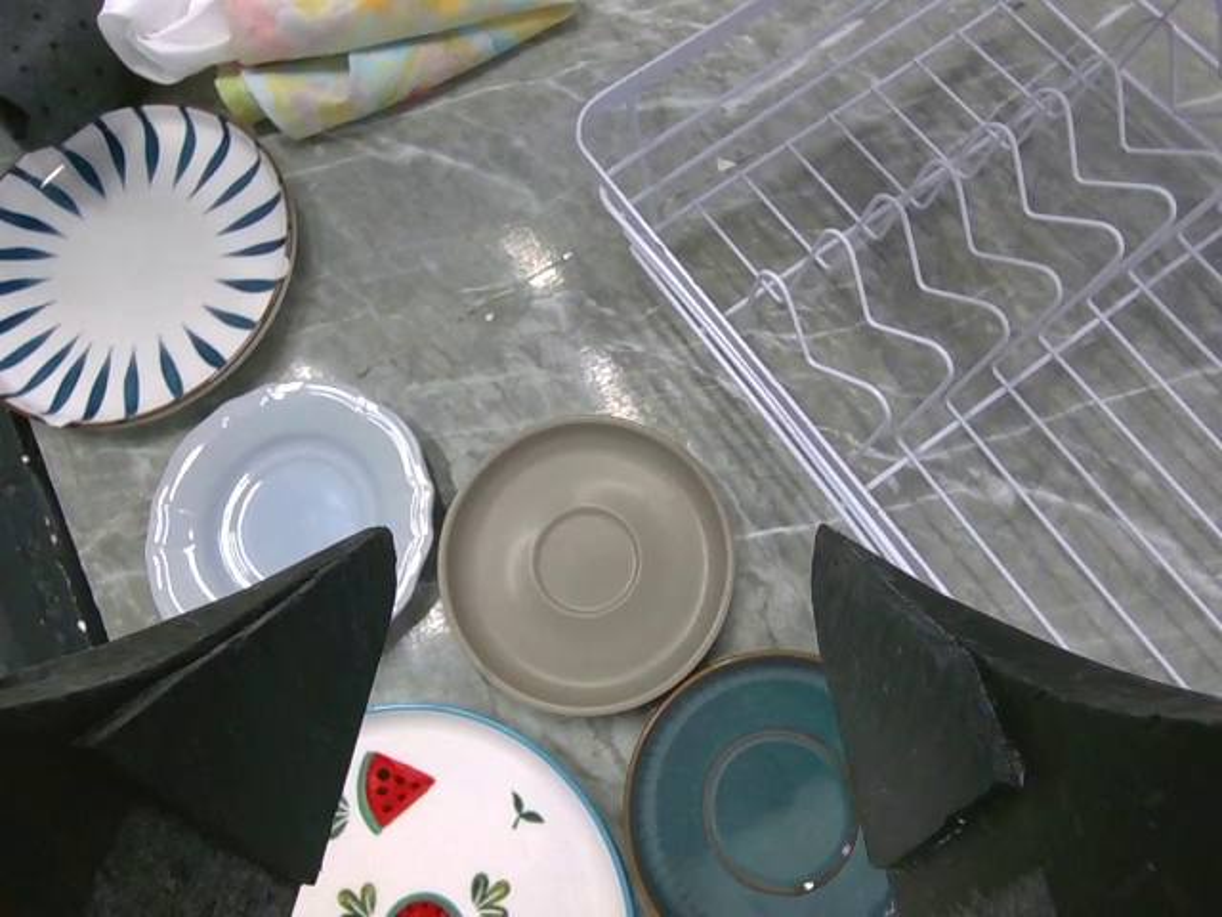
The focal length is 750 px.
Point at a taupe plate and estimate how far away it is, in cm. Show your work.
Pixel: (587, 564)
Endpoints: (586, 419), (586, 713)
Span in pixels = 713 − 419 = 294 px
Physical span ≈ 14.2 cm
Depth = focal length × physical span / span in pixels = 750 × 14.2 / 294 = 36.2 cm
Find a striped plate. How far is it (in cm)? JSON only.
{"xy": [146, 228], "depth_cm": 43.7}
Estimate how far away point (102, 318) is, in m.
0.424
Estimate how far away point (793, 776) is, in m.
0.340
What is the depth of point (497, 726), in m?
0.342
